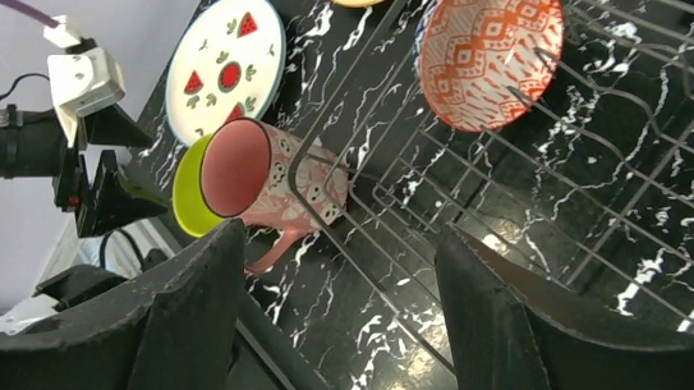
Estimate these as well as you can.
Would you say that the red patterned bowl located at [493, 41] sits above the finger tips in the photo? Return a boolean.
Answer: True
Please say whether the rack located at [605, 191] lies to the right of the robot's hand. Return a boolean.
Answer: True
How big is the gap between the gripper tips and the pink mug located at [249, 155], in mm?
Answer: 289 millimeters
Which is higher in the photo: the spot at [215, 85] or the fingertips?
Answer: The spot at [215, 85]
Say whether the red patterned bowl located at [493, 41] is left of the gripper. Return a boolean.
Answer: False
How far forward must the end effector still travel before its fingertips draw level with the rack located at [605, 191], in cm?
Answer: 13.9 centimeters
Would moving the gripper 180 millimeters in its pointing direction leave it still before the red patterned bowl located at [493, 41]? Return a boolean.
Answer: True
